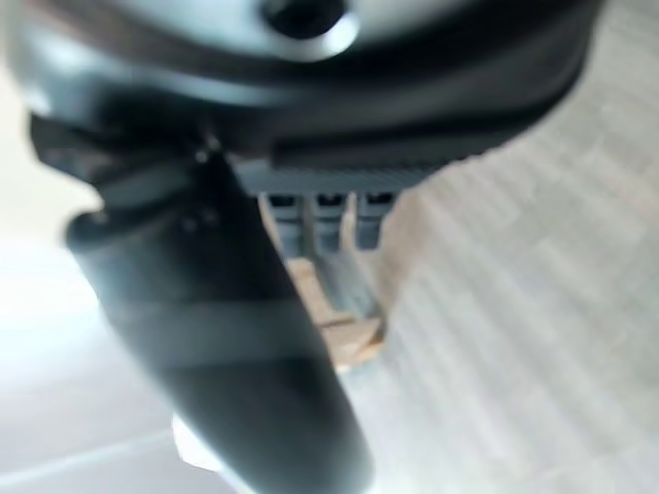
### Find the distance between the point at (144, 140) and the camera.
Around 6.6 cm.

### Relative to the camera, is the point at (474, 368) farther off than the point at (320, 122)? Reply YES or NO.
YES

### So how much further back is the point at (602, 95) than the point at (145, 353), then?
The point at (602, 95) is farther by 50.0 cm.

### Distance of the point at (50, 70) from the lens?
6.0 cm or so.

